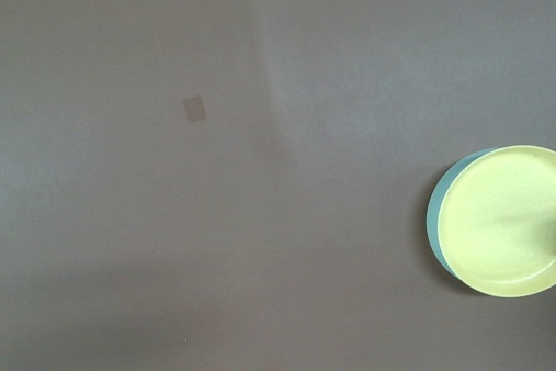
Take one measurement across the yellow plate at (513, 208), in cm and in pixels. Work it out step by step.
True size ≈ 18.7 cm
Edges: (512, 147), (512, 296)
Size in pixels = 296 − 147 = 149 px
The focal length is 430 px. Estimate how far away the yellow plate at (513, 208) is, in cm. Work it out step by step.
Distance from the camera = focal length × true size ÷ size in pixels = 430 × 18.7 ÷ 149 = 54.0 cm
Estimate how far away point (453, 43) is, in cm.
52.3
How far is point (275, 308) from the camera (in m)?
0.56
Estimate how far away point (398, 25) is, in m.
0.52
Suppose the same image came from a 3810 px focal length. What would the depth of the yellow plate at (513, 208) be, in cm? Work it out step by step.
Distance from the camera = focal length × true size ÷ size in pixels = 3810 × 18.7 ÷ 149 = 478.2 cm
